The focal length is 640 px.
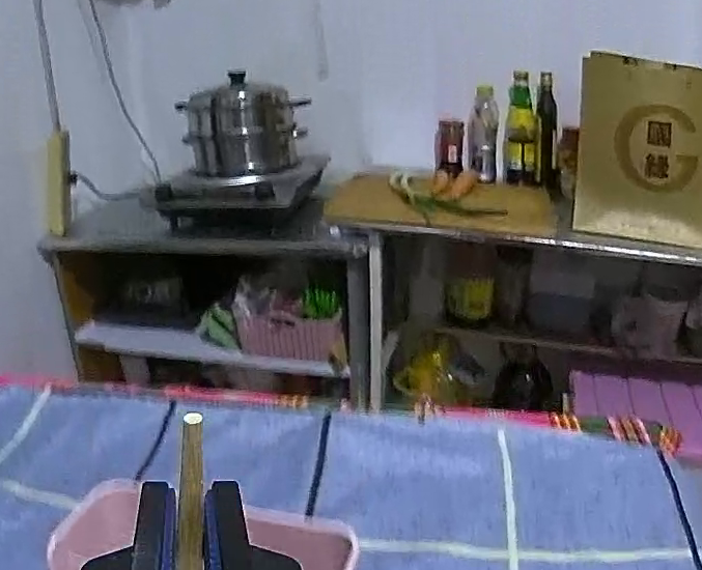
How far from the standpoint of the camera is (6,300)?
1.239 m

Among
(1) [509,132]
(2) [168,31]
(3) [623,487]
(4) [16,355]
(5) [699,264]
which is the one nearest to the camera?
(3) [623,487]

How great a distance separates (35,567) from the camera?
41.5cm

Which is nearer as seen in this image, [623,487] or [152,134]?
[623,487]

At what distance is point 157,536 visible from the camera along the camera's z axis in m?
0.093

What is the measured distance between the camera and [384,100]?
5.073ft

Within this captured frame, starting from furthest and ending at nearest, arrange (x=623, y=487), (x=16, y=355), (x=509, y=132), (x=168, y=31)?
(x=168, y=31) > (x=509, y=132) > (x=16, y=355) > (x=623, y=487)

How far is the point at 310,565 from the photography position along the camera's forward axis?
0.303 m

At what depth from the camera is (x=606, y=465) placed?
0.536m

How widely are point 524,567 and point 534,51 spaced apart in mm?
1275

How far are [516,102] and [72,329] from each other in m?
1.201

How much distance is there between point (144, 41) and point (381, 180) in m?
0.793

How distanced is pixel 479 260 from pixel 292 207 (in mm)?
468

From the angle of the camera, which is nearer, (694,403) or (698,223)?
(698,223)

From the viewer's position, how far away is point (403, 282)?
4.752 feet

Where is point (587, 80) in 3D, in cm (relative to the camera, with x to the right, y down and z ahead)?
(42.7, -35.2, 102.2)

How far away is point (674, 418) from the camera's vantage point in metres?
1.257

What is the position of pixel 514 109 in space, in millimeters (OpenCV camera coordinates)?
(399, -408, 1433)

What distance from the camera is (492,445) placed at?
565mm

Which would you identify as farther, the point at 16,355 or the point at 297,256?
the point at 16,355

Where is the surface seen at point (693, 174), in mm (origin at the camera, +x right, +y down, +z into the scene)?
(616, -200, 1001)

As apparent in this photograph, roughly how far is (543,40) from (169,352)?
1149 mm

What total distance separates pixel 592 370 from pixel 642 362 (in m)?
0.142
